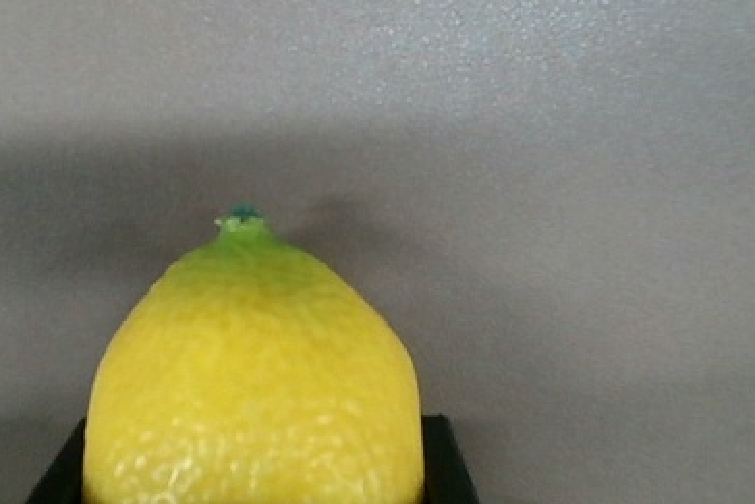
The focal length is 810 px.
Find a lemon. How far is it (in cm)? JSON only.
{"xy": [256, 453], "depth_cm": 11.4}
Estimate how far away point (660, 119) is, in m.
0.162
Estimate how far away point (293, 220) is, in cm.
16.5
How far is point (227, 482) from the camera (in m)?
0.113
